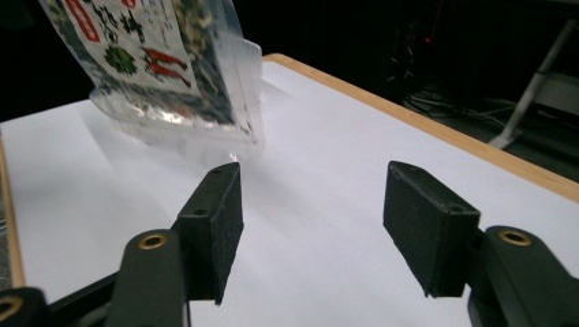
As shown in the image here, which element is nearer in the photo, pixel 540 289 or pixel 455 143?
pixel 540 289

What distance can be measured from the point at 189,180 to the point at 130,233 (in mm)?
91

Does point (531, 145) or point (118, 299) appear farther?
point (531, 145)

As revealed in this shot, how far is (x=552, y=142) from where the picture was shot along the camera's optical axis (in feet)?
5.267

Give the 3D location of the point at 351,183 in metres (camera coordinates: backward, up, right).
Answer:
(-0.370, -0.025, 0.078)

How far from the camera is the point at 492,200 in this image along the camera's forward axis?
349 millimetres

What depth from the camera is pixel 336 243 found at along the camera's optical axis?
0.992 feet

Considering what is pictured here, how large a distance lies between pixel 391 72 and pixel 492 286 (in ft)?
6.001

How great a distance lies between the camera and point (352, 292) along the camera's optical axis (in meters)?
0.264

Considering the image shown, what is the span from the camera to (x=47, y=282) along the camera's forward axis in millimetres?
266

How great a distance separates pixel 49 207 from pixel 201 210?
364 millimetres

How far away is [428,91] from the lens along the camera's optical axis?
6.855 ft

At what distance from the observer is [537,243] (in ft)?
0.210

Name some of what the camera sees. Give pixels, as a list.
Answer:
- bag [170,70]

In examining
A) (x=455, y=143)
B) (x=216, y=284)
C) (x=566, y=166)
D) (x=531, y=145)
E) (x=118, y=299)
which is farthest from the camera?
(x=531, y=145)

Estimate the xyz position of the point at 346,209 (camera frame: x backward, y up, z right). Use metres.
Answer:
(-0.338, -0.052, 0.065)

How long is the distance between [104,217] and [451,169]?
42.6 cm

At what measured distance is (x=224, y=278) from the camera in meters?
0.079
